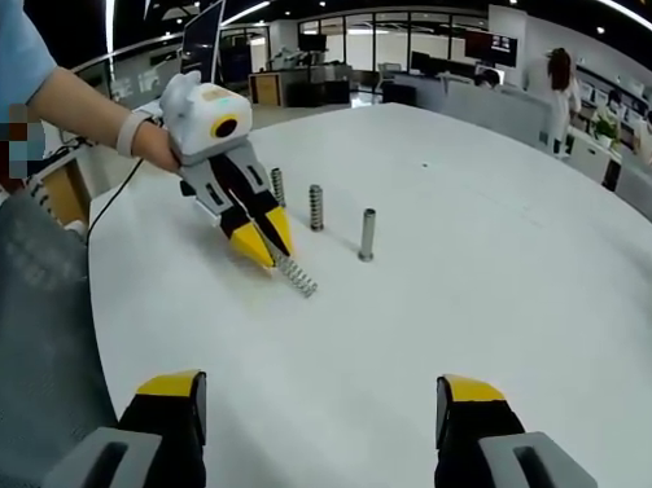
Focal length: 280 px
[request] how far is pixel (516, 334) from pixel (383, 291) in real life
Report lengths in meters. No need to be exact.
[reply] 0.14 m
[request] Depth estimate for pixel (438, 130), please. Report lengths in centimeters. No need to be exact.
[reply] 74 cm
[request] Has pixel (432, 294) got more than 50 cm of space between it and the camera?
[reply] no
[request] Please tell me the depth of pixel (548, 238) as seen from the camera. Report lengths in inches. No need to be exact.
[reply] 13 in
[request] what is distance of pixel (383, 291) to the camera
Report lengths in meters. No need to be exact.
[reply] 0.26 m
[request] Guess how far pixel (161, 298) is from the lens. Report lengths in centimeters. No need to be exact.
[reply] 25 cm
